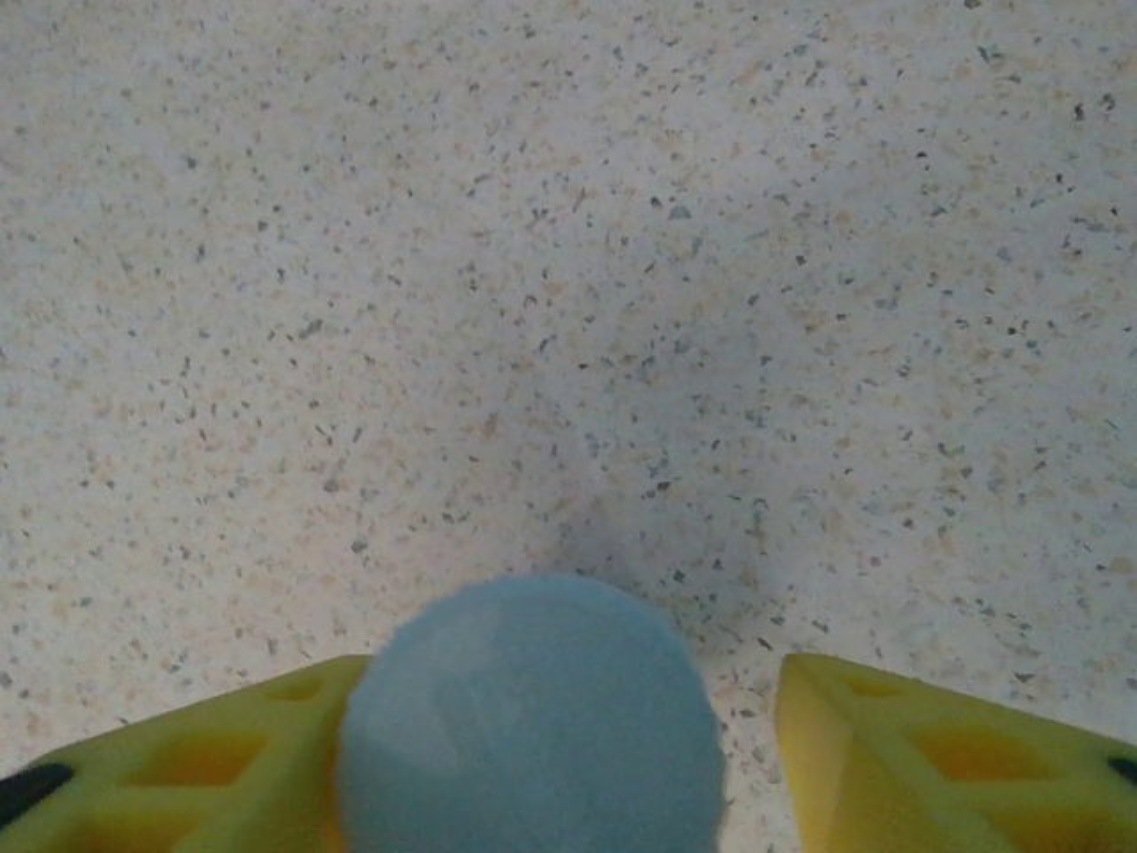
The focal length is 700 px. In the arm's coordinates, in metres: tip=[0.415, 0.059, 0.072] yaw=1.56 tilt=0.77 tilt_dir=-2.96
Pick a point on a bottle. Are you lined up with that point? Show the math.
Bottle: pixel (528, 736)
Going straight down, the gripper lands at: (581, 692)
Error right in the picture ≈ -0.002 m
Error up in the picture ≈ -0.003 m
Picture right, in the arm's axes = (cos(yaw), sin(yaw)) = (cos(1.56), sin(1.56)) = (0.011, 1.000)
Picture up, in the arm's axes = (-sin(yaw), cos(yaw)) = (-1.000, 0.011)
Move = error right · picture right + error up · picture up = -0.002 · (0.011, 1.000) + (-0.003) · (-1.000, 0.011) = (0.003, -0.002) m
New position = tip + move = (0.415, 0.059) + (0.003, -0.002) = (0.418, 0.057) m
Length of the move = √(0.003² + (-0.002)²) = 0.004 m
Lined up (within 0.02 m)? 0.004 < 0.02, so yes
